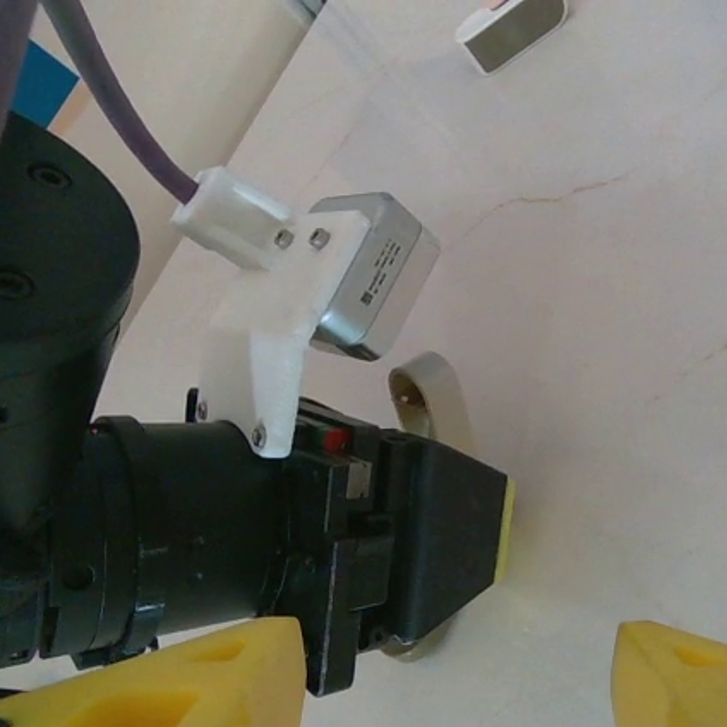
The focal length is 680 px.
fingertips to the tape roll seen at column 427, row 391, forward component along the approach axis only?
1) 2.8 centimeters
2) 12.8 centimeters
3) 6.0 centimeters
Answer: 2
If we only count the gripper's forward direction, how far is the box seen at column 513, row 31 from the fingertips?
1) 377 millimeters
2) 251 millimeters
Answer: 1
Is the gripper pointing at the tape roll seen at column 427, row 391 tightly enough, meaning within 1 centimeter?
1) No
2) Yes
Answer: 1
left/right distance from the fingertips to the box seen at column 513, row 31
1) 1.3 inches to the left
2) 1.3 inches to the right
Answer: 2
